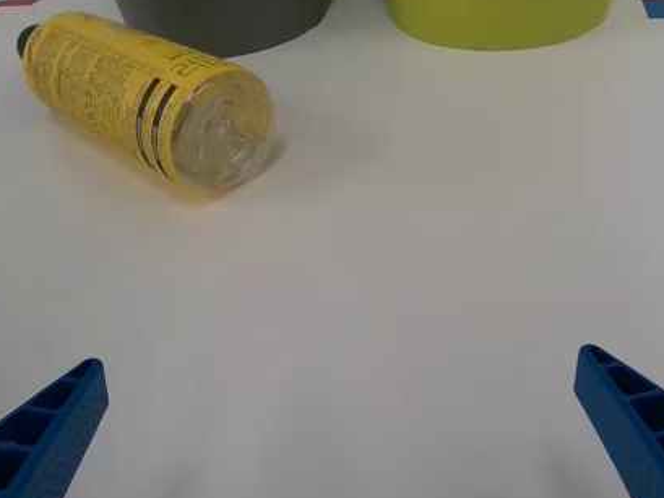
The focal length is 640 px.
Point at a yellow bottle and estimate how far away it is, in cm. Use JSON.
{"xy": [181, 114], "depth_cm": 27.7}
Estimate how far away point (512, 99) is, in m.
0.365
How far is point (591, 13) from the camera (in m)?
0.418
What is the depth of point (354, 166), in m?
0.326
